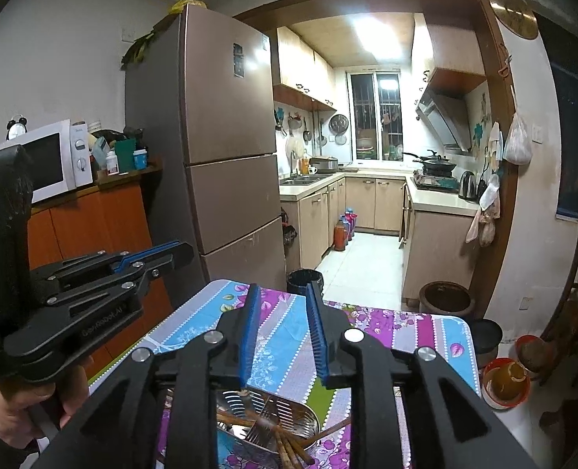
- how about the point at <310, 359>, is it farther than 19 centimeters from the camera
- yes
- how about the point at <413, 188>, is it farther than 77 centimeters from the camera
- yes
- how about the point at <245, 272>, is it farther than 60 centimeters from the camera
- yes
